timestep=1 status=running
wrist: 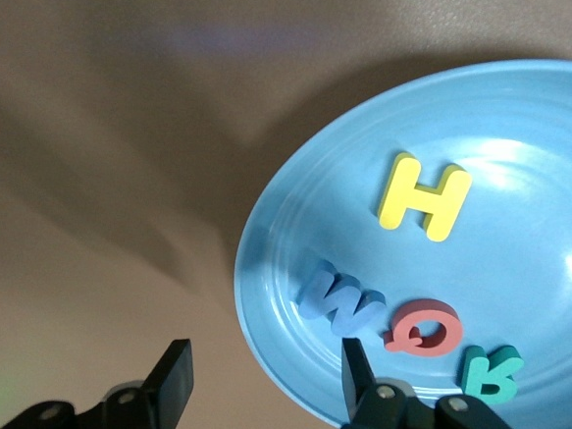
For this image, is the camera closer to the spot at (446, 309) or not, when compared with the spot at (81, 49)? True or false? false
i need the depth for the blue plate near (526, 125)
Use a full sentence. The blue plate near (526, 125) lies at roughly 13.5 cm from the camera.
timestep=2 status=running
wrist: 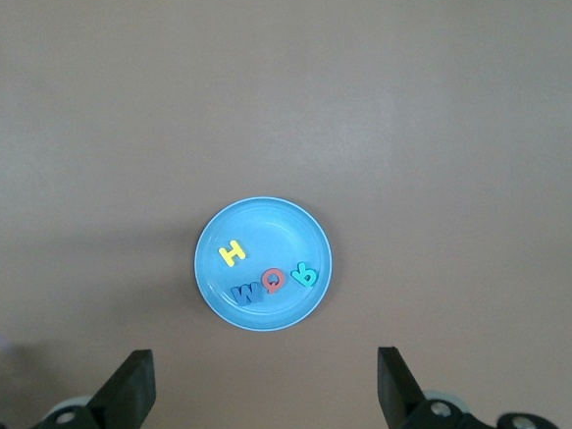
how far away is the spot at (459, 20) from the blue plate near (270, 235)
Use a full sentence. The estimated distance from the spot at (459, 20) to the blue plate near (270, 235) is 41.3 cm.
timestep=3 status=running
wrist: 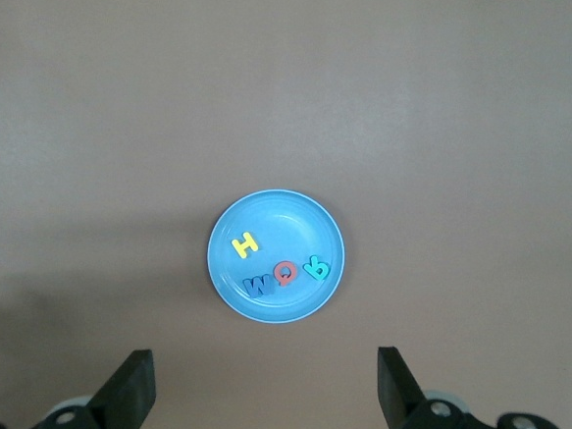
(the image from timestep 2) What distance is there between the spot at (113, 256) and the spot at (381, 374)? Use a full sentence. The spot at (381, 374) lies at a distance from the spot at (113, 256) of about 51.4 cm.
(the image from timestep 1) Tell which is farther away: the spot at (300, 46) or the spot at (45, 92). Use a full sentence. Given the spot at (300, 46) and the spot at (45, 92), the farther one from the lens is the spot at (45, 92).
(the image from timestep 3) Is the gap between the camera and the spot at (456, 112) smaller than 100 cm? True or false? true
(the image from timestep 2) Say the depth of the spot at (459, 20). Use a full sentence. The picture puts the spot at (459, 20) at a depth of 53.7 cm.
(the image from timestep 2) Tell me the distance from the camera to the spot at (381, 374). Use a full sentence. Relative to the camera, the spot at (381, 374) sits at a depth of 14.2 cm.
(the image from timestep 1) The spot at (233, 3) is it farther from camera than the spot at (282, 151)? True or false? false
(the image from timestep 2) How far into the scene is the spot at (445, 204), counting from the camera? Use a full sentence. The spot at (445, 204) sits 56.4 cm from the camera.
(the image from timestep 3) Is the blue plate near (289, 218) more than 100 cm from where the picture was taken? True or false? false
